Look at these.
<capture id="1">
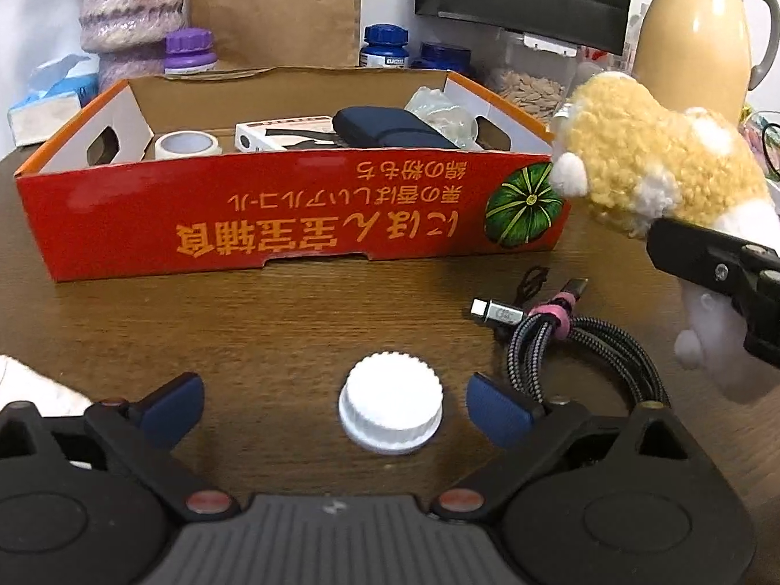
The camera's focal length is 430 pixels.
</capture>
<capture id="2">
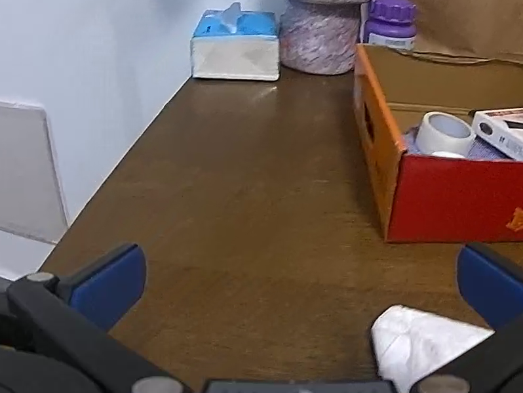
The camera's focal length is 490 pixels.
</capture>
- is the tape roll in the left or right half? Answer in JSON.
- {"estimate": "right"}
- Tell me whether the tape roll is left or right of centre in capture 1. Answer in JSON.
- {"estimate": "left"}
